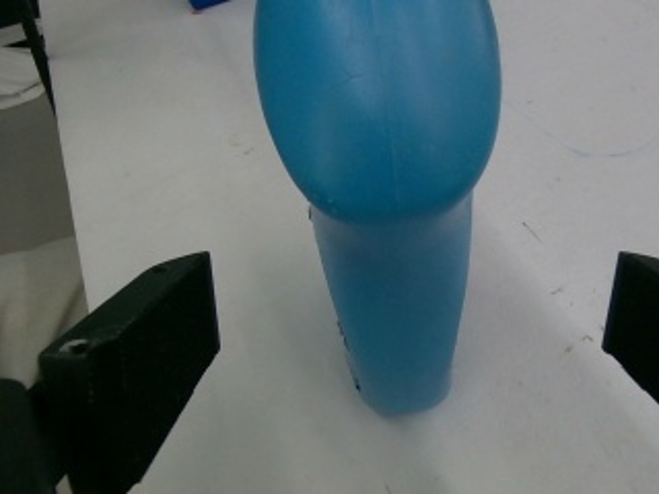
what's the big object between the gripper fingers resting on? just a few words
on a white table

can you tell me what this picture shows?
a blue plastic object with a rounded, bulging top and a narrower lower part is on a white tabletop, with black gripper fingers on either side of it.

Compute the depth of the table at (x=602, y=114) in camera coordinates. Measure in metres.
0.29 m

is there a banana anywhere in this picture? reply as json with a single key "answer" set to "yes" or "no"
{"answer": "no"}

